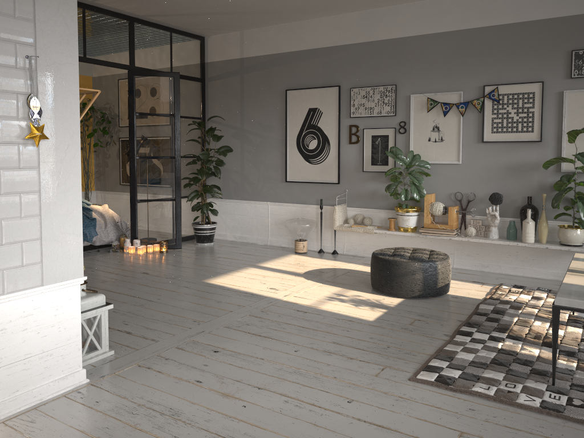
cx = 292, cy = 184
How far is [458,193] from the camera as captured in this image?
561 centimetres

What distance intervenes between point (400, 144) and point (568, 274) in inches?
117

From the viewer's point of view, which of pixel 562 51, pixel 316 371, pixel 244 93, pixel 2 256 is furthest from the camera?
pixel 244 93

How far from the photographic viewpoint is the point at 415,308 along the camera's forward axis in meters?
4.14

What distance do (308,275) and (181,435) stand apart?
10.1 feet

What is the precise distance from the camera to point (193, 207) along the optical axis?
22.9 ft

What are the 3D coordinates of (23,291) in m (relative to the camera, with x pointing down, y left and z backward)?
(0.52, 1.32, -2.48)

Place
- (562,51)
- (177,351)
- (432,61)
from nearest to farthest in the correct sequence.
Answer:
1. (177,351)
2. (562,51)
3. (432,61)

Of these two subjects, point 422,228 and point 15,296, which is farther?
point 422,228

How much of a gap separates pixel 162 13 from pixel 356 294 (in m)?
4.16

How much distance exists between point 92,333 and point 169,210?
3.58 meters

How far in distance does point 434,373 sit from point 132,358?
71.6 inches

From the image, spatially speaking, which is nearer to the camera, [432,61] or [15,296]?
[15,296]

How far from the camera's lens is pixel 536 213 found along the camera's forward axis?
505 centimetres

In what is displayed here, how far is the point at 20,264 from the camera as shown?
2.46 m

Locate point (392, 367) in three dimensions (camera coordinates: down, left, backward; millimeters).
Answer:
(1090, -596, -3005)

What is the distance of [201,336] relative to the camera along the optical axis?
3510 millimetres

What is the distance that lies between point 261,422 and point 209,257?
153 inches

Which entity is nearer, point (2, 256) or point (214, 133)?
point (2, 256)

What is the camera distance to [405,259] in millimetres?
4473

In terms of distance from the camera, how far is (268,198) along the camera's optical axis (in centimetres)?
702

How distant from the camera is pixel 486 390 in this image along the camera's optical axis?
265cm

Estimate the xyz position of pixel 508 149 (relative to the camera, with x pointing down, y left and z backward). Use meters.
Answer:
(-0.37, -2.28, -5.31)
